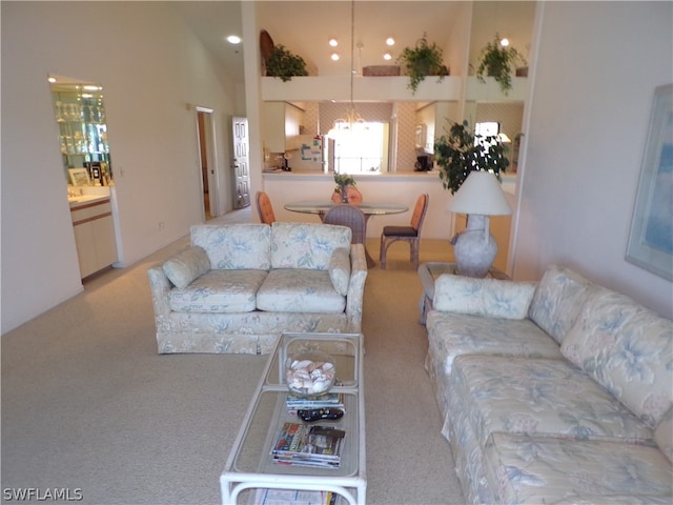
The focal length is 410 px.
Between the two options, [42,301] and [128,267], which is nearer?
[42,301]

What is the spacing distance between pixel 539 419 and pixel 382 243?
340 centimetres

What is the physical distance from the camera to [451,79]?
5797mm

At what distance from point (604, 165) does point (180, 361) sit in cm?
292

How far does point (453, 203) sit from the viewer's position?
2809mm

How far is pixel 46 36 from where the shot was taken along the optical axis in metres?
3.55

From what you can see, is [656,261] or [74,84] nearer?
[656,261]

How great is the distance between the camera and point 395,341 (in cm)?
308

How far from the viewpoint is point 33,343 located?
3025 mm

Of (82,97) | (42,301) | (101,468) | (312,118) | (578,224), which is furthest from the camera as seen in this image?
(312,118)

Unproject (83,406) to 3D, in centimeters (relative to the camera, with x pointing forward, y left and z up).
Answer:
(231, 141, -86)

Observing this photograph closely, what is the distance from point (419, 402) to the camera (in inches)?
92.6

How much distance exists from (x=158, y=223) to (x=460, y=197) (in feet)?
14.3

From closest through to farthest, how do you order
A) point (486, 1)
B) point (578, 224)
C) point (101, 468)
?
1. point (101, 468)
2. point (578, 224)
3. point (486, 1)

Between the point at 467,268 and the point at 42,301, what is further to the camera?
the point at 42,301

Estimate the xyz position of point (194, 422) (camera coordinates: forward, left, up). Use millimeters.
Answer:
(2174, 749, -892)

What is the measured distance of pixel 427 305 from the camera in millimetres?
3195

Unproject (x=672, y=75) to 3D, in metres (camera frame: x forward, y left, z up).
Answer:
(1.90, -1.54, 0.81)

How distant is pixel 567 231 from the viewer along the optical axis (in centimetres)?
282

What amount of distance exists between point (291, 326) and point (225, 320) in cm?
45

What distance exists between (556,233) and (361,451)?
2.31 meters

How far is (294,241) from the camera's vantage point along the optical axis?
3.25 metres

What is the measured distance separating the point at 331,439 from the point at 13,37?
3773mm
